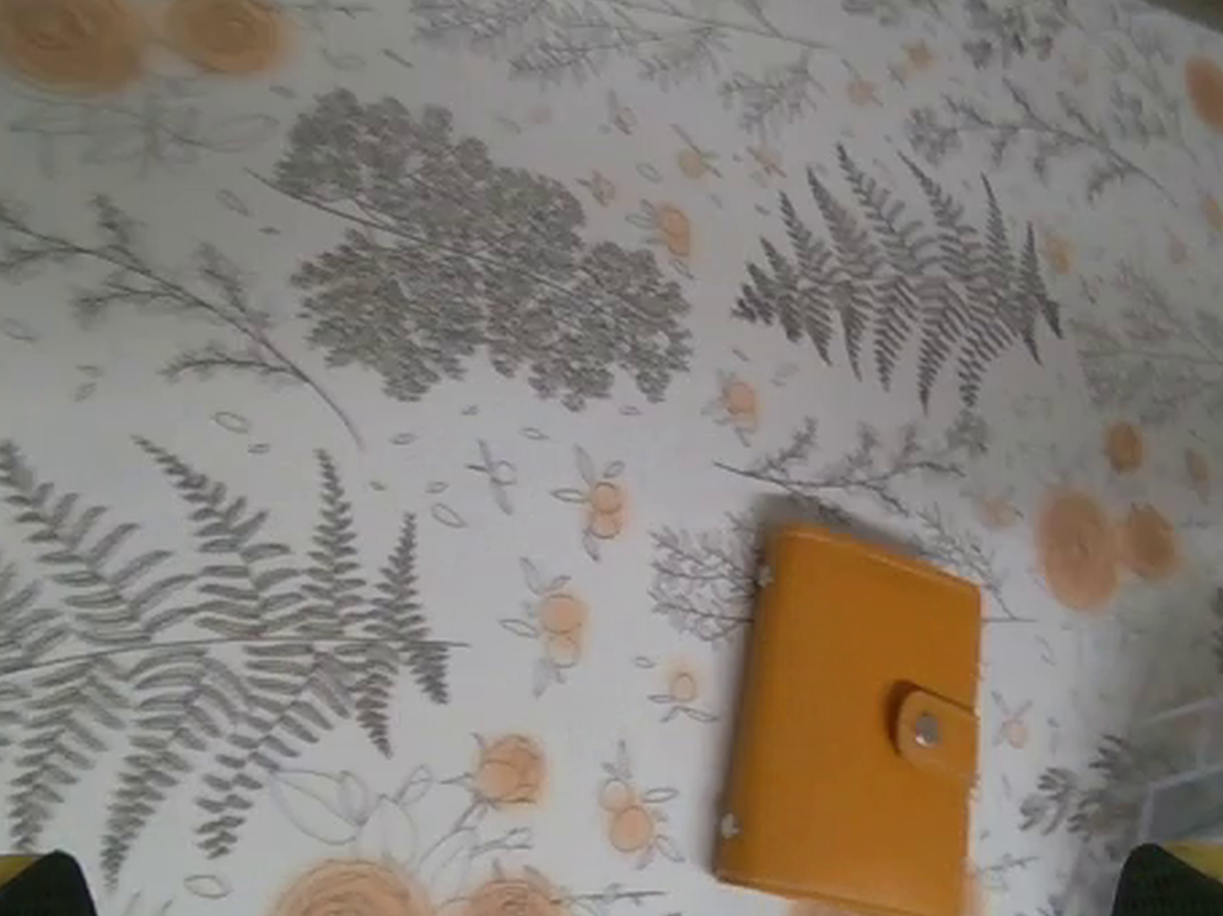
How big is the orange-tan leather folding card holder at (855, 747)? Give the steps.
True size ≈ 10.2 cm
Edges: (834, 901), (891, 552)
Size in the image = sqrt((891 - 834)^2 + (901 - 552)^2) = 354 px
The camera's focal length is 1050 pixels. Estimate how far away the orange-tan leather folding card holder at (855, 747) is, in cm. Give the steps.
Depth = focal length * true size / size in the image = 1050 * 10.2 / 354 = 30.3 cm
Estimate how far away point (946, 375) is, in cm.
37.6
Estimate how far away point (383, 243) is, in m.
0.289
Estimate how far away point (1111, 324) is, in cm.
42.6
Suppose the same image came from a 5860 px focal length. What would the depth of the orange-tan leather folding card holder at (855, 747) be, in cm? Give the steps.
Depth = focal length * true size / size in the image = 5860 * 10.2 / 354 = 168.8 cm
